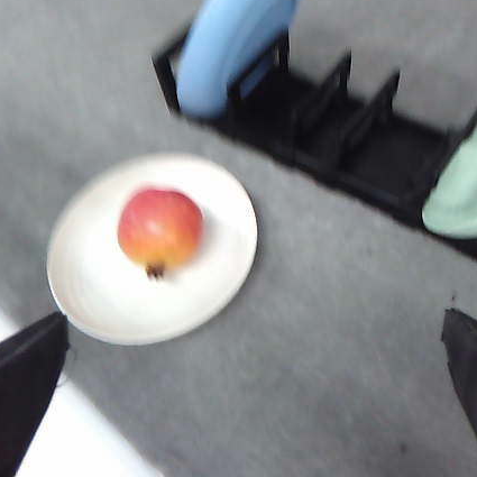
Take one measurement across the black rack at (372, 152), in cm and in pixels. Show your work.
Real size ≈ 12.9 cm
Edge pixels: (345, 191), (399, 81)
Size in the image = √((399 - 345)² + (191 - 81)²) = 123 px
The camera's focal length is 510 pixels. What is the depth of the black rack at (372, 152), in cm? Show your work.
Distance from the camera = focal length · real size / size in the image = 510 · 12.9 / 123 = 53.5 cm
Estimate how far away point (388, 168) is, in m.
0.520
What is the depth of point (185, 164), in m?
0.544
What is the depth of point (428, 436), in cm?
38.1
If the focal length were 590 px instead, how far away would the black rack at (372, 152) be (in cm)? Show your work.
Distance from the camera = focal length · real size / size in the image = 590 · 12.9 / 123 = 61.9 cm
